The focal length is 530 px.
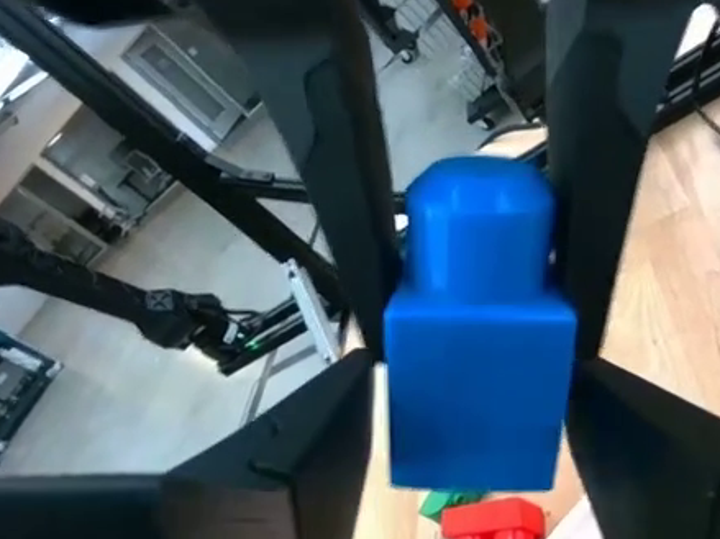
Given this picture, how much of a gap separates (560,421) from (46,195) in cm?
599.3

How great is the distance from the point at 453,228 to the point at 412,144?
3144mm

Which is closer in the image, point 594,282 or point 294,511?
point 294,511

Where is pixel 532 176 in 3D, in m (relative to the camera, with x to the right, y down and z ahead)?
(0.028, -0.015, 0.084)

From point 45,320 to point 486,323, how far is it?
6382 millimetres

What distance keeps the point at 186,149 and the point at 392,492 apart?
41.3cm

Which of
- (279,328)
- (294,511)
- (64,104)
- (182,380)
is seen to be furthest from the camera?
(64,104)

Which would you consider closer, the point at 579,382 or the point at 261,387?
the point at 579,382

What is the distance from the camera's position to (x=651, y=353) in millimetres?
357

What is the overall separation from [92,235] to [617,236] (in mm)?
6012

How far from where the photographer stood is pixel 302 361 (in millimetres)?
2506

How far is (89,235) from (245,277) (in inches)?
100.66

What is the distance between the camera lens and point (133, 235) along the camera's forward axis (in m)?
5.763

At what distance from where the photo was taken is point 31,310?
18.100 feet

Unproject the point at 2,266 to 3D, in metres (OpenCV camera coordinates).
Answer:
(-0.382, -0.003, 0.607)

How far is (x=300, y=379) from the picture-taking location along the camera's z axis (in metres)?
2.393

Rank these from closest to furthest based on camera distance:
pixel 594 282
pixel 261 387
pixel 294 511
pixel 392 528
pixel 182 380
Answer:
pixel 294 511 → pixel 594 282 → pixel 392 528 → pixel 261 387 → pixel 182 380

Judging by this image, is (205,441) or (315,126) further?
(205,441)

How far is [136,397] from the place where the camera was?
12.362 ft

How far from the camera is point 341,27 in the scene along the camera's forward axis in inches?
3.30

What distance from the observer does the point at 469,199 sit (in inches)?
3.23

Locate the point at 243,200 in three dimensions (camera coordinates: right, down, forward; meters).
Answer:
(-0.132, -0.079, 0.631)

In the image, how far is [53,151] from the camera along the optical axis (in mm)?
5253
